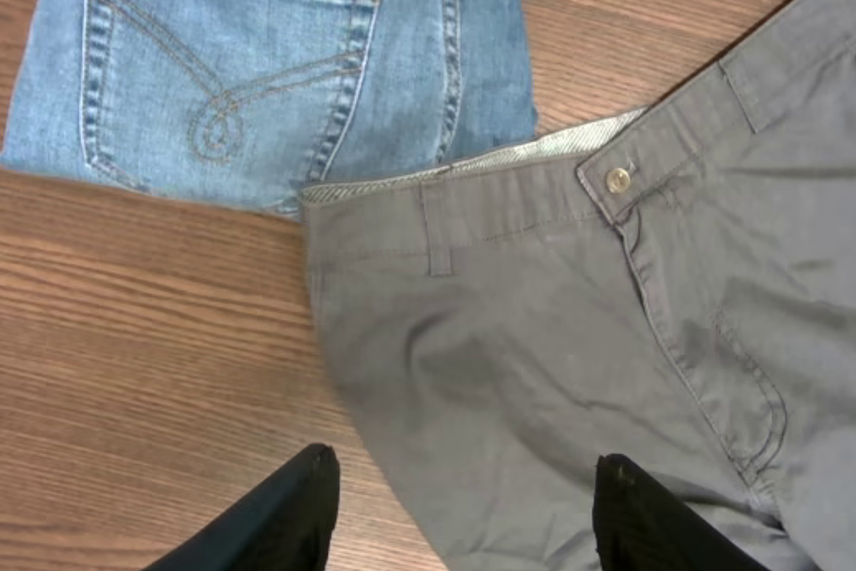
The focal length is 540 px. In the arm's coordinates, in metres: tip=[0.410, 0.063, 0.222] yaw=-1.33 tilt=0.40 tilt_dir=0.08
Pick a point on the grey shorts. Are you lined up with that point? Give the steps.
Grey shorts: at (678, 287)
Going straight down, the gripper lands at: (442, 318)
Gap right in the picture ≈ 0.145 m
Gap up in the picture ≈ 0.020 m
Picture right, in the arm's axes = (cos(yaw), sin(yaw)) = (cos(-1.33), sin(-1.33)) = (0.238, -0.971)
Picture up, in the arm's axes = (-sin(yaw), cos(yaw)) = (0.971, 0.238)
Move = gap right × picture right + gap up × picture up = 0.145 × (0.238, -0.971) + 0.020 × (0.971, 0.238) = (0.054, -0.136) m
New position = tip + move = (0.410, 0.063) + (0.054, -0.136) = (0.464, -0.073) m
Length of the move = √(0.054² + (-0.136)²) = 0.146 m
Lined up (within 0.02 m)? 0.146 ≥ 0.02, so no
